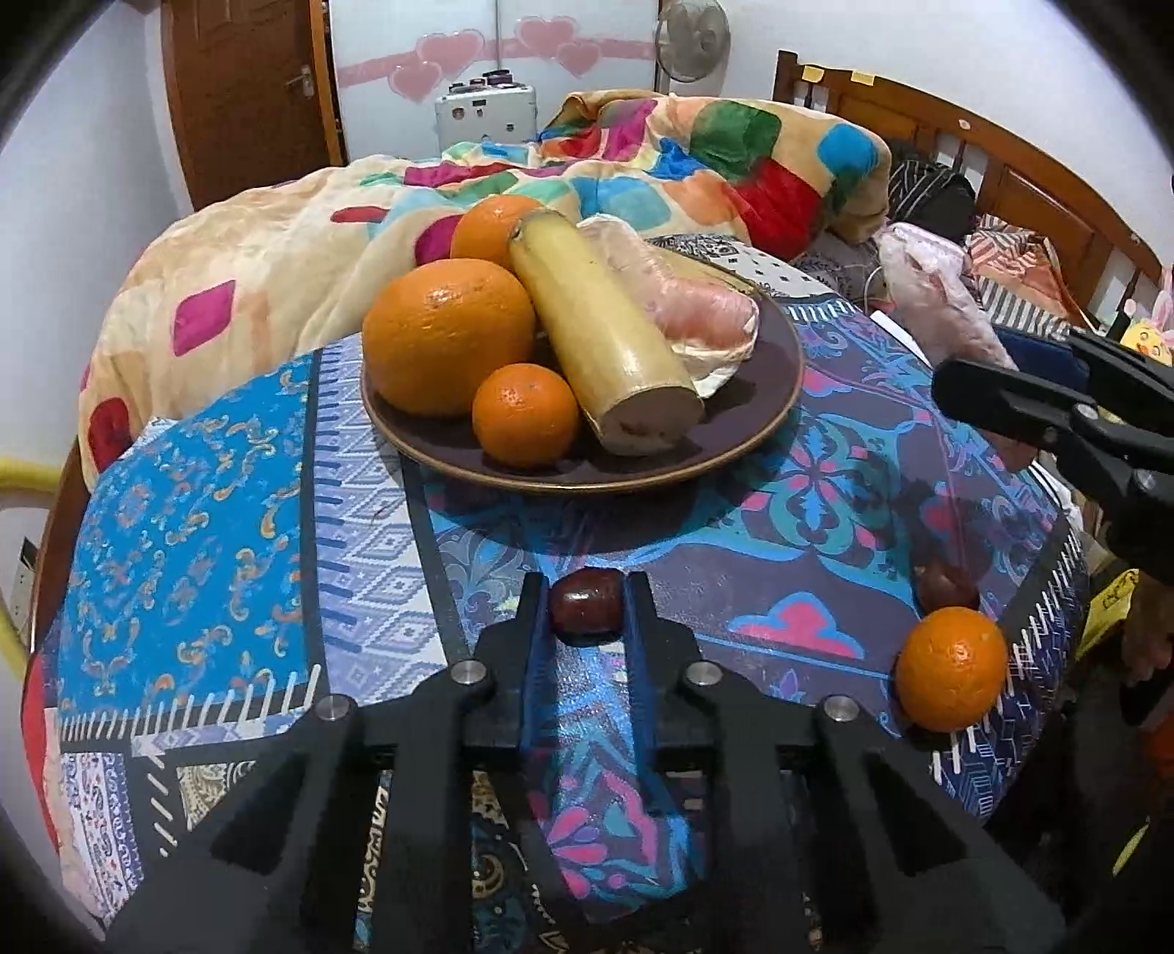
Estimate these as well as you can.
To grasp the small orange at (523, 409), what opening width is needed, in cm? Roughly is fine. 3 centimeters
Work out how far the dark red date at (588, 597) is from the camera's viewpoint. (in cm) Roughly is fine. 12 centimeters
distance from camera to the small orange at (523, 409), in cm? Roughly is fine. 13 centimeters
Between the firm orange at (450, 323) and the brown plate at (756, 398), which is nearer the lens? the firm orange
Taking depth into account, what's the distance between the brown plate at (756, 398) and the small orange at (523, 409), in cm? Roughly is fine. 9 centimeters
